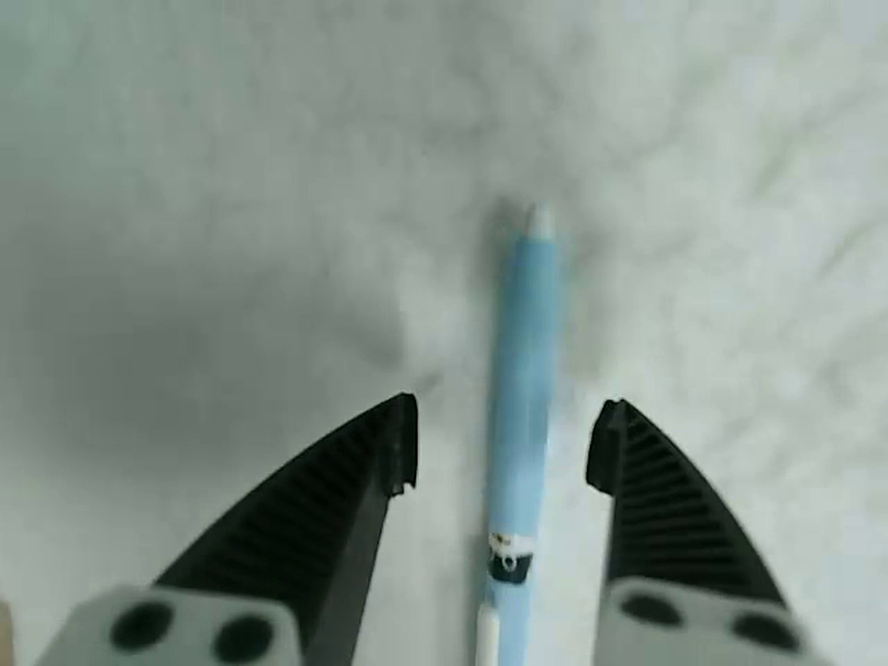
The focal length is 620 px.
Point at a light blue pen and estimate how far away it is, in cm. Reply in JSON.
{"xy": [523, 404], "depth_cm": 15.6}
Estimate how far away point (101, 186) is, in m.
0.15
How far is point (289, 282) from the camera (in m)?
0.16
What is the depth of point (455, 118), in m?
0.14
